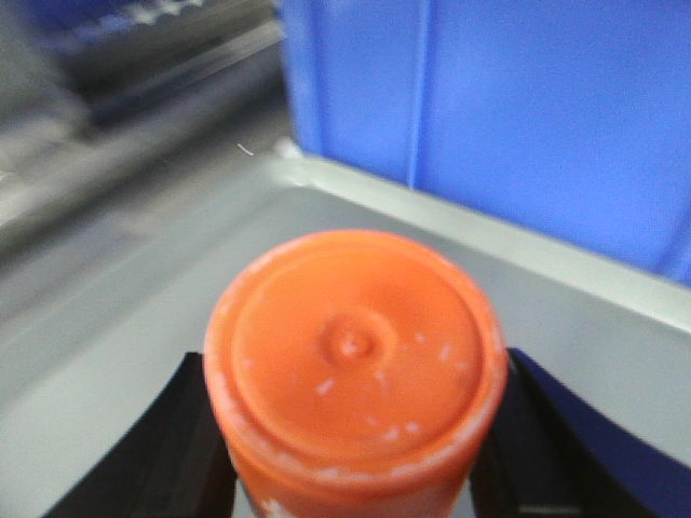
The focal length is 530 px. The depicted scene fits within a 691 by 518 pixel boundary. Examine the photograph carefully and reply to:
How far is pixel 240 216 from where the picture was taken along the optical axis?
32.3 cm

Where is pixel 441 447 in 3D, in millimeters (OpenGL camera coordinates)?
(13, -28, -73)

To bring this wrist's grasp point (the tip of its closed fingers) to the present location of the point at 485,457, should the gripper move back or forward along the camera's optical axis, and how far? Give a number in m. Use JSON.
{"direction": "back", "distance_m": 0.036}

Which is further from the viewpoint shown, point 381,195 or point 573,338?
point 381,195

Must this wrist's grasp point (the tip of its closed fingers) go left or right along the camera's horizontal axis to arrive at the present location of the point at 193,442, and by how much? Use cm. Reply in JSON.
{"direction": "left", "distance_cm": 2.2}

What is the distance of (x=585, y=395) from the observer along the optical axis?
0.224 meters

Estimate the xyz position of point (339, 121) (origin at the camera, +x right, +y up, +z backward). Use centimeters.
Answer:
(-0.3, 6.9, -30.7)

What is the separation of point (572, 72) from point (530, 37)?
22mm

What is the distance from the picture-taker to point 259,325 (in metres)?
0.081

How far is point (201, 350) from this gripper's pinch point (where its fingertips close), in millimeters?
152

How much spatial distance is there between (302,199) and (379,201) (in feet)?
0.162

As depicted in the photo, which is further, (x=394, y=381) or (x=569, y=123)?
(x=569, y=123)

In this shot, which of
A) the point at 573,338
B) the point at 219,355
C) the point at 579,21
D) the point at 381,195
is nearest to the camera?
the point at 219,355

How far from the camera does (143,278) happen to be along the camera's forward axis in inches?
11.33

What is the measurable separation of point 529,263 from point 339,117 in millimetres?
132

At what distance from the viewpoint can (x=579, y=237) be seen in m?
0.263

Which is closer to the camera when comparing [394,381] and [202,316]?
[394,381]

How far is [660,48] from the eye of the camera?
196 millimetres

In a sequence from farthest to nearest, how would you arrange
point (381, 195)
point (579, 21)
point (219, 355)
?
point (381, 195), point (579, 21), point (219, 355)

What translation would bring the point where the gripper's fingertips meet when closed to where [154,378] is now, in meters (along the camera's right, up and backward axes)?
(-0.086, -0.032, -0.124)

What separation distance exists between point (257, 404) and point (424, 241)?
23.7 centimetres

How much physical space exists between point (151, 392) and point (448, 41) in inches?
8.08

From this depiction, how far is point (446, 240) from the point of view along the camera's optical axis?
0.301 m

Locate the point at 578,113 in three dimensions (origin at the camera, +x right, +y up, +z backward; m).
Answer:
(0.099, 0.054, -0.228)

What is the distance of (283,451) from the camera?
7.3cm

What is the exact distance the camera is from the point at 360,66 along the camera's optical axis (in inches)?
10.88

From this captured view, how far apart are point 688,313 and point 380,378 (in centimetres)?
21.9
